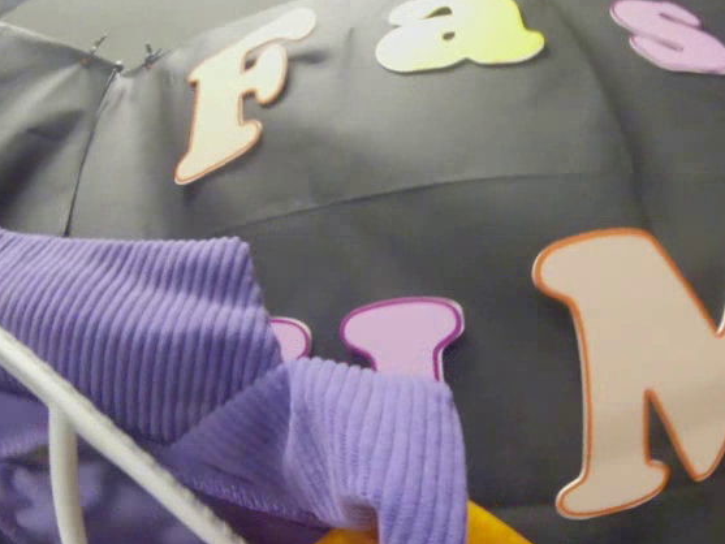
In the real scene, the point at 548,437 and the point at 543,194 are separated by 259 millimeters, point to point.
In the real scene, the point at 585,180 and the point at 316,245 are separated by 286 millimeters, point to point.
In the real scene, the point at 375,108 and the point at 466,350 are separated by 338 millimeters, point to point.
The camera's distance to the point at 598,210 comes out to 345 millimeters.
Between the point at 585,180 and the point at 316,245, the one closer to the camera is the point at 585,180.
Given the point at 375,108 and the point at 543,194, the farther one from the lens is the point at 375,108.
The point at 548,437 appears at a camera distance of 313 millimeters.
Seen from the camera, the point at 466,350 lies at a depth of 358 millimeters.
